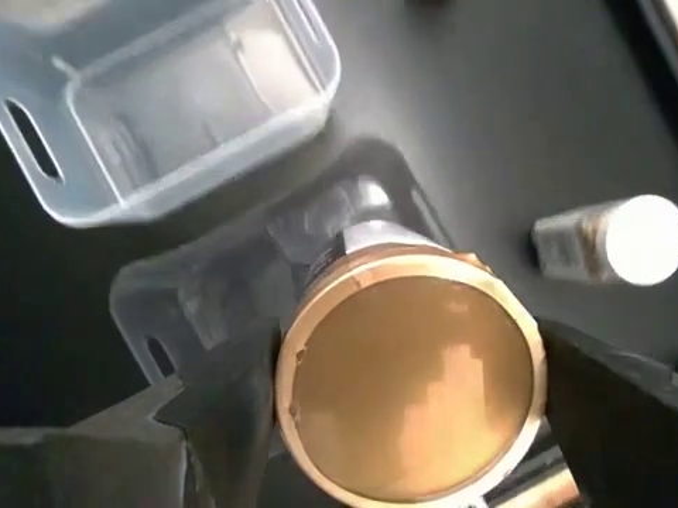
1. In the actual world, the white-lidded jar at (613, 240) is how far from the spot at pixel (538, 285) (inches)? No need to be exact.
around 4 inches
2. How much further from the lens than the tan-lidded round jar at (408, 374) is the white-lidded jar at (613, 240) (inches)? No need to be exact.
around 6 inches
3. Check if the spot at pixel (538, 285) is closer to camera than the spot at pixel (229, 394).
no
4. Check which of the spot at pixel (585, 460) and the spot at pixel (198, 322) is farther from the camera.
the spot at pixel (198, 322)
5. Which is further off, the spot at pixel (389, 253) or the spot at pixel (120, 27)?
the spot at pixel (120, 27)
6. From where this photo was taken, how far away is the spot at pixel (286, 240) (inches)? No need to be exact.
around 14 inches
